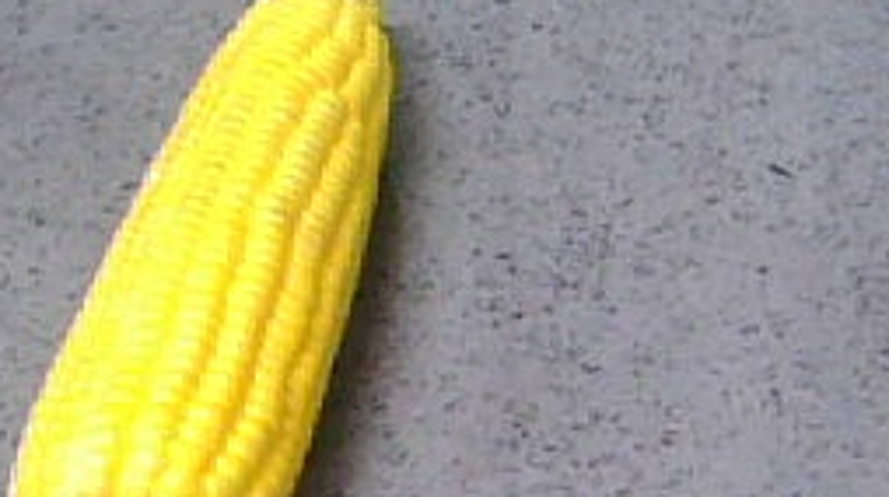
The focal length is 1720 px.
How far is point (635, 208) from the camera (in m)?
0.406
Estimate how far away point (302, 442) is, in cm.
33.5
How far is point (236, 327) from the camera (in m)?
0.326
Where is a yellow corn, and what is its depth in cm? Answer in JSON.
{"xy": [166, 442], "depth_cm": 30.8}
